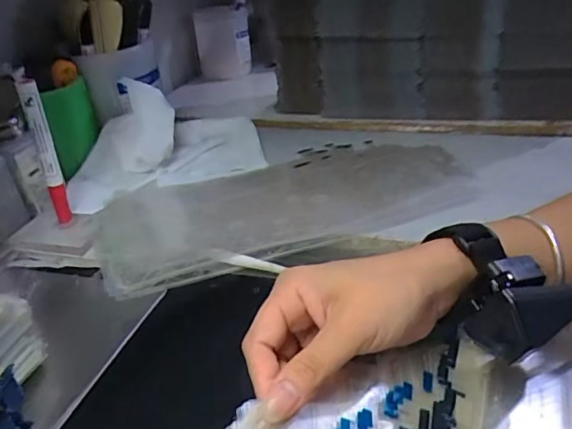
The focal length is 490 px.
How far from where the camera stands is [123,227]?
489mm

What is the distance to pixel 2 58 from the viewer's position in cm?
52.8

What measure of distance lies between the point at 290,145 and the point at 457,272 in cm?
38.9

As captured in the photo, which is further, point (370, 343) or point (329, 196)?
point (329, 196)

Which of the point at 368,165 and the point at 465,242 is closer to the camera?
the point at 465,242

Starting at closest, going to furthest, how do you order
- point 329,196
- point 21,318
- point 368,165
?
point 21,318 → point 329,196 → point 368,165

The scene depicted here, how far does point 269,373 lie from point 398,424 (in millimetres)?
72

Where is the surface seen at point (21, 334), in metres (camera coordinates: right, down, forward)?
(-0.176, 0.080, 0.327)

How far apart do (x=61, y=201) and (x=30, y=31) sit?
20.9cm

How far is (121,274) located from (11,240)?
0.522ft

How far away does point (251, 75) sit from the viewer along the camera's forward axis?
94.6 cm

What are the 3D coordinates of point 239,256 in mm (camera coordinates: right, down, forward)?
(-40, 37, 428)

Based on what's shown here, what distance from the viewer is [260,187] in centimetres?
54.4

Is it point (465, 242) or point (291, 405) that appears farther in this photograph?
point (465, 242)

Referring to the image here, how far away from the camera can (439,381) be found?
276 millimetres

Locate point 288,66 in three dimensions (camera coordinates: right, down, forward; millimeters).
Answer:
(4, -211, 703)

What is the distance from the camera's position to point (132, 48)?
0.619 metres

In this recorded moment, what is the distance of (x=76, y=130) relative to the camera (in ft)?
1.839

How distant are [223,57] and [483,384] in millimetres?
792

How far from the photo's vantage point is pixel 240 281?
1.372 feet

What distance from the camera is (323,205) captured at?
500 millimetres

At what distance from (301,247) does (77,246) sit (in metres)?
0.215

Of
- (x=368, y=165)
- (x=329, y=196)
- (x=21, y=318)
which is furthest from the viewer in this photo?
(x=368, y=165)
